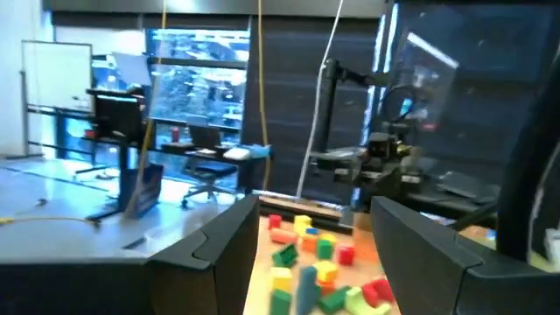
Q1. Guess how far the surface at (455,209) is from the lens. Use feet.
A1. Somewhere near 2.9 ft.

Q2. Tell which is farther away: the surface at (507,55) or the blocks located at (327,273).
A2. I think the surface at (507,55).

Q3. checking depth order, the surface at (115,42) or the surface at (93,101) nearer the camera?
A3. It looks like the surface at (93,101) is nearer.

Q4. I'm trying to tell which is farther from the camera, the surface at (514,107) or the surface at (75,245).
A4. the surface at (514,107)

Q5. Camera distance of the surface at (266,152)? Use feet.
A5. Its depth is about 8.4 ft.

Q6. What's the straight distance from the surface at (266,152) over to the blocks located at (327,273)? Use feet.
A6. roughly 7.0 ft

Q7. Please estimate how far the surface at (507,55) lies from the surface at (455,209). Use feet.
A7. It comes to 9.6 ft.

